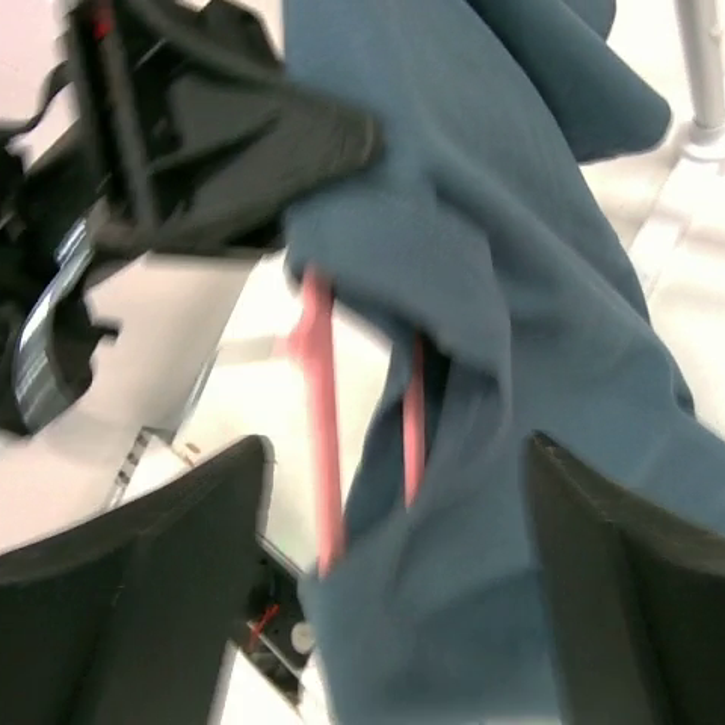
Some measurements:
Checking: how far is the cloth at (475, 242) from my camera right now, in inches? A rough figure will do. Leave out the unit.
8
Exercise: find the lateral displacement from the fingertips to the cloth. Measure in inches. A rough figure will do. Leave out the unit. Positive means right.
1
